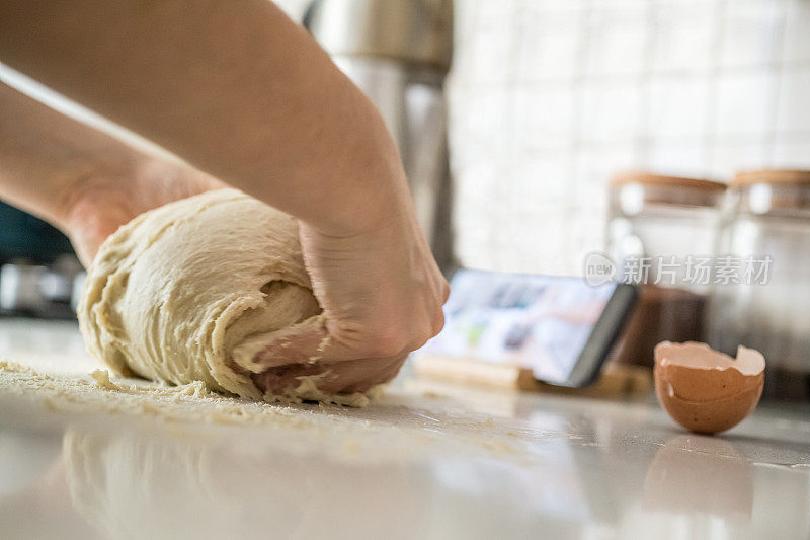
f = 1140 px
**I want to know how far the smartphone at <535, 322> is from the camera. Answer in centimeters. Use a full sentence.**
The smartphone at <535, 322> has a depth from the camera of 80.0 cm.

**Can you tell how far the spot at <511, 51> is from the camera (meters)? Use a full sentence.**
The estimated depth of the spot at <511, 51> from the camera is 1.061 m.

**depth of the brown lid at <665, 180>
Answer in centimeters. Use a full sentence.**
Relative to the camera, the brown lid at <665, 180> sits at a depth of 85.0 cm.

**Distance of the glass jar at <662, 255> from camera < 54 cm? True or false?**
false

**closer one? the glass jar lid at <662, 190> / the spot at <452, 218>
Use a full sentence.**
Checking the glass jar lid at <662, 190> against the spot at <452, 218>, the one with less depth is the glass jar lid at <662, 190>.

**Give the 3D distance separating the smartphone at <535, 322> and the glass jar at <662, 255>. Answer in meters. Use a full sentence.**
distance from the smartphone at <535, 322> to the glass jar at <662, 255> is roughly 0.151 m

